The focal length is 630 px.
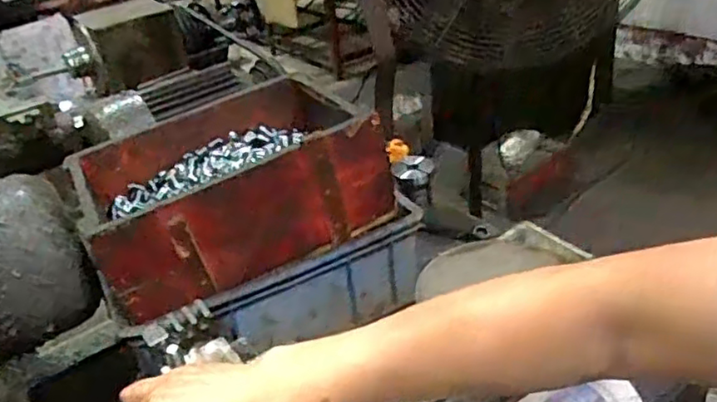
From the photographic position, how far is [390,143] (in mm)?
1164

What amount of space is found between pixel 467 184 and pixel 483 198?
0.335ft

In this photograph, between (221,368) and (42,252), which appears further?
(42,252)

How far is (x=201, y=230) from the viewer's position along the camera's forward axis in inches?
27.53

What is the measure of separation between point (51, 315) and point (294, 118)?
0.43m

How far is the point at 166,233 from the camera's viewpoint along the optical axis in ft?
2.23

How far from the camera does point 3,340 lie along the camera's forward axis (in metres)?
0.67

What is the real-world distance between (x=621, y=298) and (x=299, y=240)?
0.49m

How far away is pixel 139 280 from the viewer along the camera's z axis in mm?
692

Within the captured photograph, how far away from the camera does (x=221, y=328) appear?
30.32 inches

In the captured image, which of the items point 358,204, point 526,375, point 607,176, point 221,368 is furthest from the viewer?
point 607,176

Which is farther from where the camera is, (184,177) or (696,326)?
(184,177)

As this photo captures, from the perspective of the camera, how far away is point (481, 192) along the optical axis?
2354 millimetres

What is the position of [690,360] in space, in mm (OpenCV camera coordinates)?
(170, 82, 321)

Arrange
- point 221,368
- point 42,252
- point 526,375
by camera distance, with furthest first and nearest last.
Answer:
point 42,252 > point 221,368 > point 526,375

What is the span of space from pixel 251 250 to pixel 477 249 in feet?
0.88

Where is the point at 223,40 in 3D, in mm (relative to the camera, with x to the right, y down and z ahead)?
(-307, -366, 1426)

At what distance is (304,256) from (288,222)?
1.99 inches

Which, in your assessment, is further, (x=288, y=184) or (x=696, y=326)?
(x=288, y=184)

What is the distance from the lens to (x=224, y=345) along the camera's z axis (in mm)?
628

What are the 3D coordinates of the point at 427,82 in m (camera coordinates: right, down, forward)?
(0.312, -0.539, 2.856)

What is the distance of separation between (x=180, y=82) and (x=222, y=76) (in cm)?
7.3

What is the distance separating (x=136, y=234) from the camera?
26.45 inches
